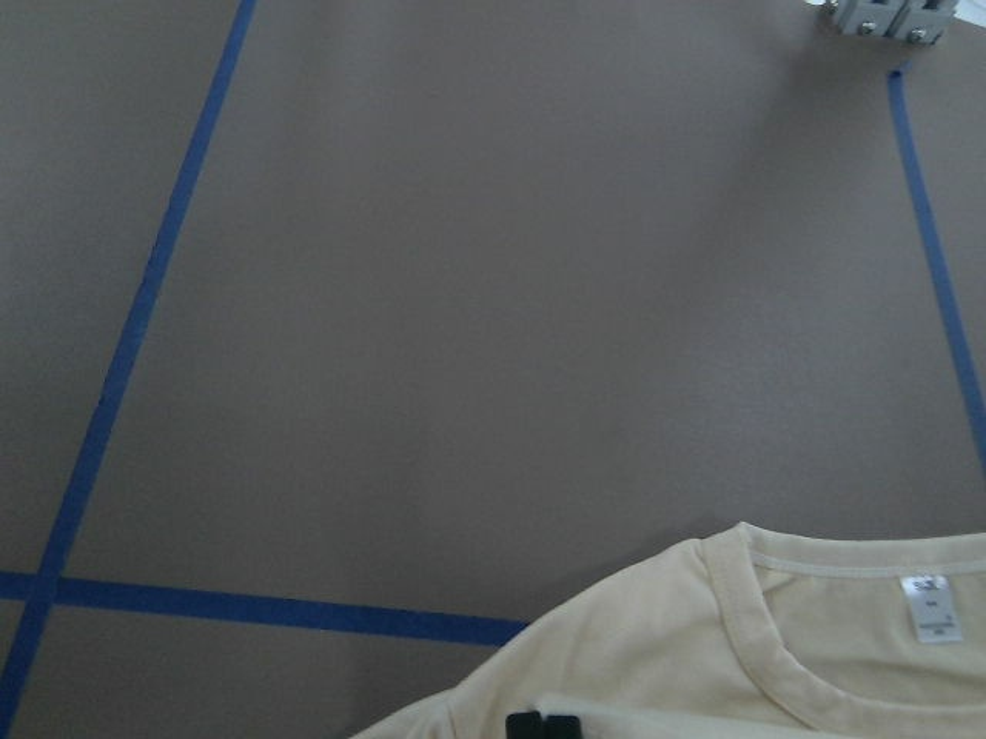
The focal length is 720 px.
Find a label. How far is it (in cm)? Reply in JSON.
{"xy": [929, 593], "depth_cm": 29.8}
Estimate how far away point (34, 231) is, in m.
0.352
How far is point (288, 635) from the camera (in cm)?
27.6
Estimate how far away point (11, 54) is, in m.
0.404
